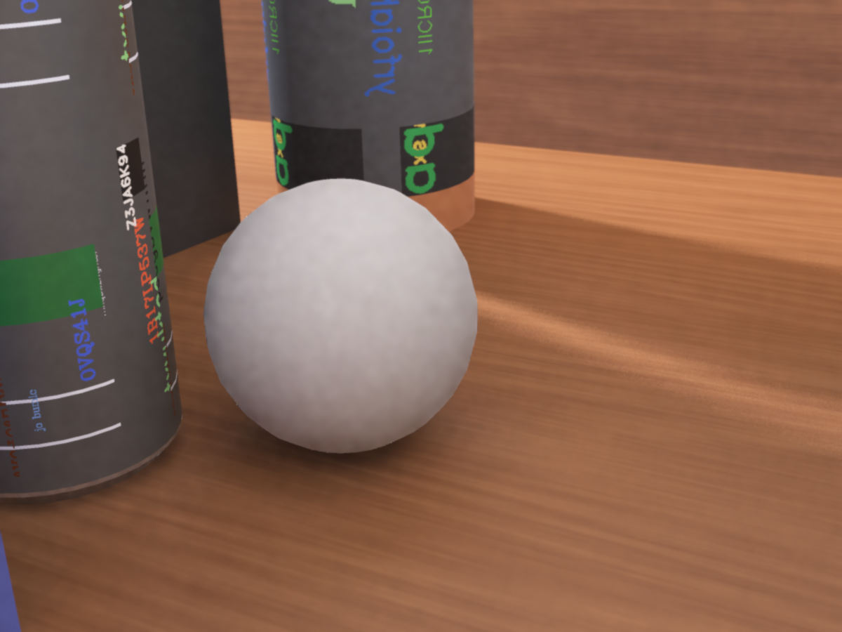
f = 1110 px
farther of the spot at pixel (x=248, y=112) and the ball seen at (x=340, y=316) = The spot at pixel (x=248, y=112).
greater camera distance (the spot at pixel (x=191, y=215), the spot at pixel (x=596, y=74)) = The spot at pixel (x=596, y=74).
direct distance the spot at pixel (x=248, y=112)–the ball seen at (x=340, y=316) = 22.0 inches.
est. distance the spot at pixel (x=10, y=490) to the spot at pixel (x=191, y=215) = 6.4 inches.
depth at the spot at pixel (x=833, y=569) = 7.6 inches.
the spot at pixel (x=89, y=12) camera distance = 7.6 inches.
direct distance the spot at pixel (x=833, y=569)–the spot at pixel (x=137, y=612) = 4.7 inches.
